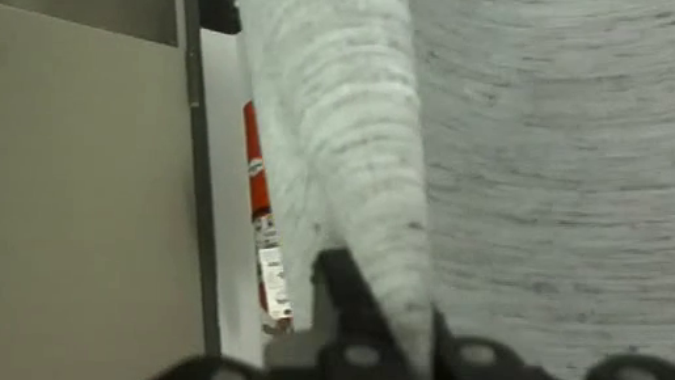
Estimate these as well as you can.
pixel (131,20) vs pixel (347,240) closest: pixel (347,240)
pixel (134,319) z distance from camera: 5.7 ft
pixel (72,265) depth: 5.5 ft
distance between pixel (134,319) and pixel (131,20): 2.1 ft
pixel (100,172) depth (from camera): 5.9 ft
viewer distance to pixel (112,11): 6.4 ft
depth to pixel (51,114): 5.8 ft
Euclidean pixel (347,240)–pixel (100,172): 5.6 ft
